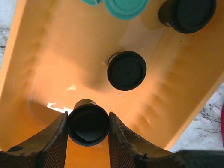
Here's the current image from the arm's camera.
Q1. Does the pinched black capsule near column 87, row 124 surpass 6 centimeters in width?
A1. no

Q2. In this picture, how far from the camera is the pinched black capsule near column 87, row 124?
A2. about 5.2 inches

